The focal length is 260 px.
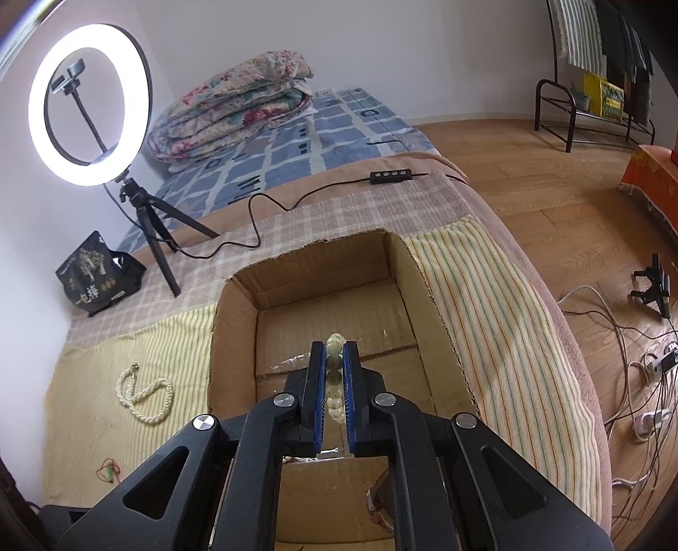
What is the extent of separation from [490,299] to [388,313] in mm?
101

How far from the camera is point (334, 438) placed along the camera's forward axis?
18.1cm

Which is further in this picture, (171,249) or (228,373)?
(171,249)

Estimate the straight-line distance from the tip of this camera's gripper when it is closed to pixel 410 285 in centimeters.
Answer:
10.8

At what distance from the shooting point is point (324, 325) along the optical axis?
249mm

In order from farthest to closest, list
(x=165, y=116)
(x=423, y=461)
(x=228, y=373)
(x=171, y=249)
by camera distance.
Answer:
(x=165, y=116) → (x=171, y=249) → (x=228, y=373) → (x=423, y=461)

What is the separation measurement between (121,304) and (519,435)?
2.119 ft

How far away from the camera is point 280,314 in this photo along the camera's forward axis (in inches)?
10.63

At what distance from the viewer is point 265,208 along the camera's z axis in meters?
0.436

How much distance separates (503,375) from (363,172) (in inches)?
14.99

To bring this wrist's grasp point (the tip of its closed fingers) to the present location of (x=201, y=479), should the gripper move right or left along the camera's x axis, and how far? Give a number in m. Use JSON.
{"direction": "left", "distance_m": 0.034}

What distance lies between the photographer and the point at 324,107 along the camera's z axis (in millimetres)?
944

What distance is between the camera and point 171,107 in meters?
0.725

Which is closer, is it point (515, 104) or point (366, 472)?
point (366, 472)

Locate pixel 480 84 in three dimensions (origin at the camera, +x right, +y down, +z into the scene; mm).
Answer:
(908, -1221, 1075)

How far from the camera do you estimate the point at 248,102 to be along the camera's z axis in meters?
0.788

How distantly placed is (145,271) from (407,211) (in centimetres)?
51.2

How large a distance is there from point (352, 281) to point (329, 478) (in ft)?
0.605

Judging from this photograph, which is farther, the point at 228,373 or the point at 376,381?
the point at 228,373

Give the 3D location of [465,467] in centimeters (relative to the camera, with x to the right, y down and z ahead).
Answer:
(3.4, 4.8, 4.9)

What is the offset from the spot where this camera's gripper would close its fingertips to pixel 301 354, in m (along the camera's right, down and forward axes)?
(-0.032, 0.031, 0.106)

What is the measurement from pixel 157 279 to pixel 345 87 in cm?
136.7

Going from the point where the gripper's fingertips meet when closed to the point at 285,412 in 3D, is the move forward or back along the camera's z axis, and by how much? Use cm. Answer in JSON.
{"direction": "back", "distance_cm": 5.6}

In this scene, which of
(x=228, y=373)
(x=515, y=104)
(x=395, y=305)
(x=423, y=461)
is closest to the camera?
(x=423, y=461)

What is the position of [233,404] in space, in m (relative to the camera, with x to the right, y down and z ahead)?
(-0.083, 0.102, 0.188)

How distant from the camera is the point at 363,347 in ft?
0.733

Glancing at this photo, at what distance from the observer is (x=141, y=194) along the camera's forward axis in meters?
0.304
